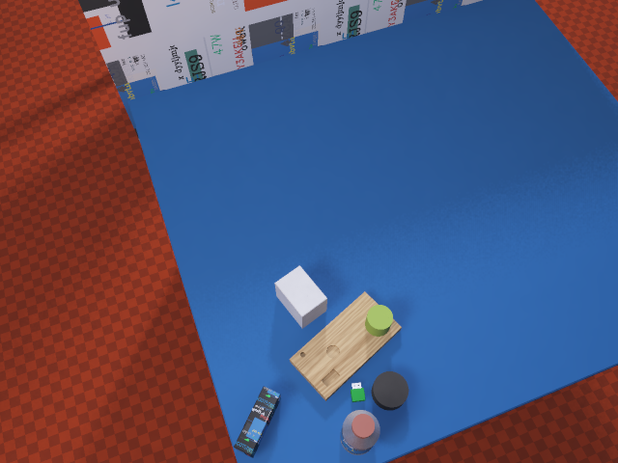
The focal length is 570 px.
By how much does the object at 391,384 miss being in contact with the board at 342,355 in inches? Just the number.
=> 1
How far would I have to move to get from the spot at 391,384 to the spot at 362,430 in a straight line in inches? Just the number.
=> 5
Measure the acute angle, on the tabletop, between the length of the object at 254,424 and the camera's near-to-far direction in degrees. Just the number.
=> 25
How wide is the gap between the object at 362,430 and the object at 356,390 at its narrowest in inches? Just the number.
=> 1
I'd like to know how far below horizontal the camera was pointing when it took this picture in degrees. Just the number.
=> 62
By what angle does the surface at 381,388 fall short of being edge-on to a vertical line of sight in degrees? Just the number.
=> 90
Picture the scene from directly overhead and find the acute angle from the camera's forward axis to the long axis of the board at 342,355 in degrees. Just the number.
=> 47
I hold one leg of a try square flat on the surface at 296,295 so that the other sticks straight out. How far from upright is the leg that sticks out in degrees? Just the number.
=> 0
